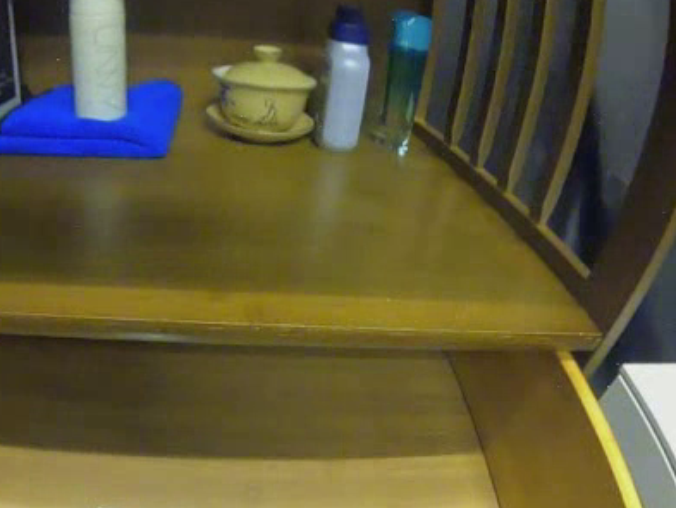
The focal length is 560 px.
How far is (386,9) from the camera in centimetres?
51.3

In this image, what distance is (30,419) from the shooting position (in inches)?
11.25

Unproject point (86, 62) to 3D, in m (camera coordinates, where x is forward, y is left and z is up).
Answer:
(0.382, 0.176, 0.175)

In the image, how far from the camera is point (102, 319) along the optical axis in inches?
8.77

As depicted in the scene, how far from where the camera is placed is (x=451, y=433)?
36.3 cm

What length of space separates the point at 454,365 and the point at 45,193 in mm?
317

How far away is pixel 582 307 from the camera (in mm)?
320

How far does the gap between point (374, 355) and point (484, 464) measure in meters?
0.122

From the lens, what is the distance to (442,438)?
0.358 meters

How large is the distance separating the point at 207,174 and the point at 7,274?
16.8cm

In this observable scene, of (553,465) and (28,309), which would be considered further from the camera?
(553,465)

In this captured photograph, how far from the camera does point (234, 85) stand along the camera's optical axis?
0.408 meters

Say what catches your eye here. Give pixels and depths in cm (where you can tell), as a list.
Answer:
- saucer (262, 136): 42.6 cm
- white pump bottle (98, 30): 37.1 cm
- folded blue cloth (85, 136): 36.4 cm
- clear teal bottle (403, 81)

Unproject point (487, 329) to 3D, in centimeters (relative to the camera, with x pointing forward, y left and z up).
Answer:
(28.0, -7.9, -4.0)

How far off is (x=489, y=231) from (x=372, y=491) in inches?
8.04

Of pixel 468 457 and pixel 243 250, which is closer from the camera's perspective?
pixel 243 250

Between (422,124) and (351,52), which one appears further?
(422,124)

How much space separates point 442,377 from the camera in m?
0.407
